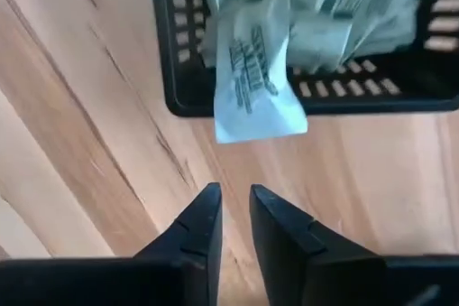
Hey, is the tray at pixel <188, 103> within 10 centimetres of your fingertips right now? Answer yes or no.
yes
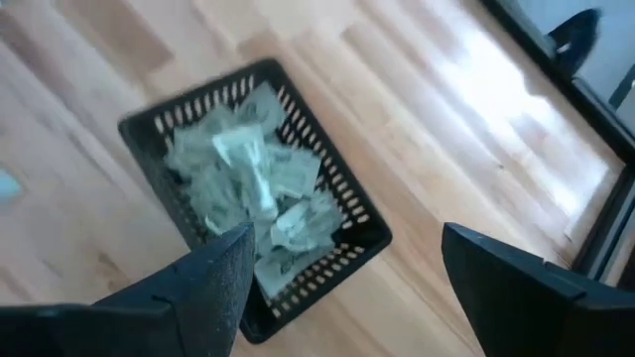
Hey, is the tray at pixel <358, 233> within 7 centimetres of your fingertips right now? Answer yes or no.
no
